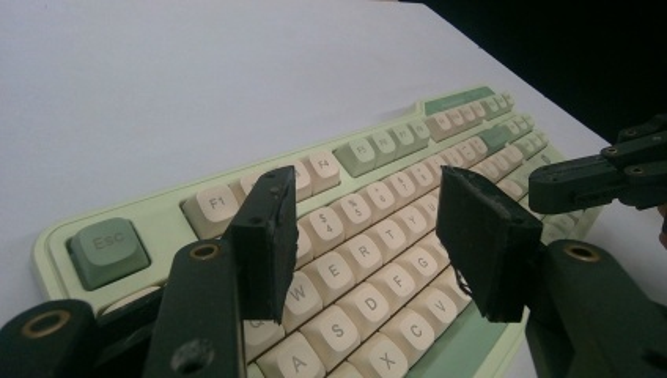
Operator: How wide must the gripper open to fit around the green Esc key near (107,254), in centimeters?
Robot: 2.1
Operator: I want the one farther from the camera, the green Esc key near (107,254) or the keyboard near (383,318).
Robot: keyboard
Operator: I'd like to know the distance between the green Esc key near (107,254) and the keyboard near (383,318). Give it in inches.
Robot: 3.9
